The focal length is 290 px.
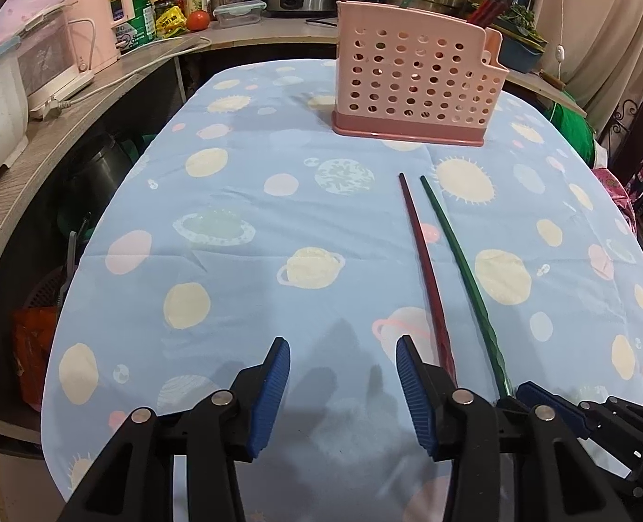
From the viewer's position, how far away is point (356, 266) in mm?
193

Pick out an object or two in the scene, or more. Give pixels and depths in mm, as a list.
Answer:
- counter (266, 30): 515 mm

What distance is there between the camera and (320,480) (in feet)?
0.387

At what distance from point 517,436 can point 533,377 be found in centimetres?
12.5

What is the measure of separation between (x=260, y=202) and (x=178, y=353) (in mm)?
132

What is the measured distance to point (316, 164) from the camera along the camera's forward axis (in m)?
0.255

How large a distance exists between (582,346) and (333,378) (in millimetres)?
201

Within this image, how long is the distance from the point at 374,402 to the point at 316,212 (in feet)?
0.469

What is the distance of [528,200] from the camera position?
0.780ft

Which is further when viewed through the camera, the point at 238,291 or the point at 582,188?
the point at 582,188

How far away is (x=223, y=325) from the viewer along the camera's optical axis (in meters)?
0.168

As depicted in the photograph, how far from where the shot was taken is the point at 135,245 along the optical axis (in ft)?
0.665

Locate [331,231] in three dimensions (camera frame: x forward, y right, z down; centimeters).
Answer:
(21.0, 0.7, -2.1)

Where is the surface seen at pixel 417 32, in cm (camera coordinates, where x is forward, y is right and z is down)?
(18.5, 8.1, -20.5)

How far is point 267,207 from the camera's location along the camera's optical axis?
0.224 metres

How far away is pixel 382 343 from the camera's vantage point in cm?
16.3

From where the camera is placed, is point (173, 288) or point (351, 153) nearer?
point (173, 288)

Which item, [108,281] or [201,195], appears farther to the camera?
[201,195]
